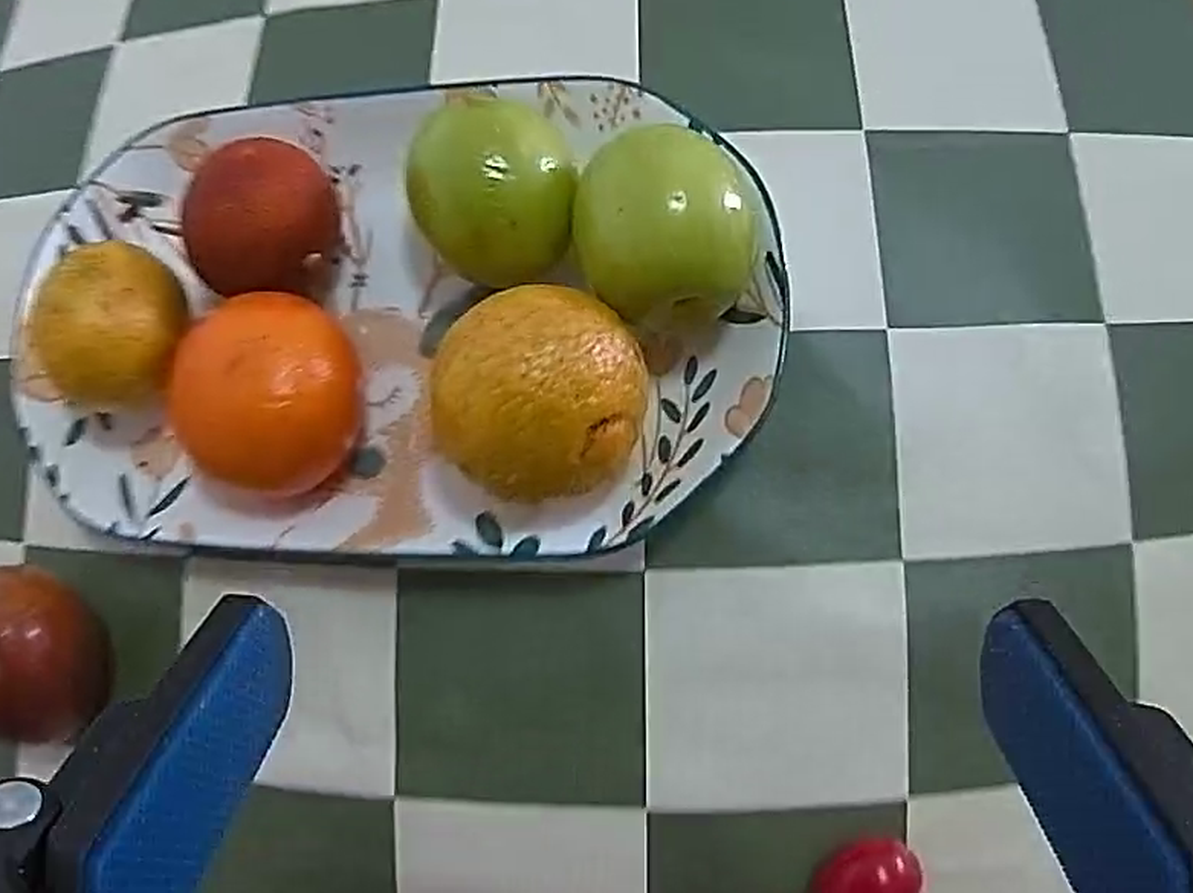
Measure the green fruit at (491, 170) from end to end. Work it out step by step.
True size ~ 5.7 cm
Edge pixels: (478, 285), (499, 100)
Size in pixels = sqrt((499 - 478)**2 + (285 - 100)**2) = 186 px
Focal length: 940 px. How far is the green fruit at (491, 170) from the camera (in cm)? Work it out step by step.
Depth = focal length * true size / size in pixels = 940 * 5.7 / 186 = 28.8 cm
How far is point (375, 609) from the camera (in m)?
0.292
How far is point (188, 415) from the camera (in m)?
0.261
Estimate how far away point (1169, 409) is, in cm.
28.7
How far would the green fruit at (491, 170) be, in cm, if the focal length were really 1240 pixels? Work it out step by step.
Depth = focal length * true size / size in pixels = 1240 * 5.7 / 186 = 38.0 cm
